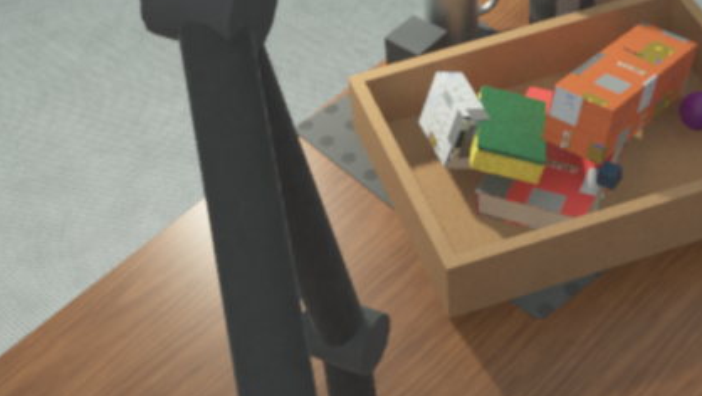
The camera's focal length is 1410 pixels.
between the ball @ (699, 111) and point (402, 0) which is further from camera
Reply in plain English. Looking at the ball @ (699, 111) and point (402, 0), the one further back is point (402, 0).
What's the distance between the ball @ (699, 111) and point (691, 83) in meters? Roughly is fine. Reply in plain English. A straight line from the ball @ (699, 111) to point (691, 83) would be 0.1m long.
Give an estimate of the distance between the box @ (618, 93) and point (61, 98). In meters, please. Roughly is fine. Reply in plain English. The 3D distance between the box @ (618, 93) and point (61, 98) comes to 1.5m.
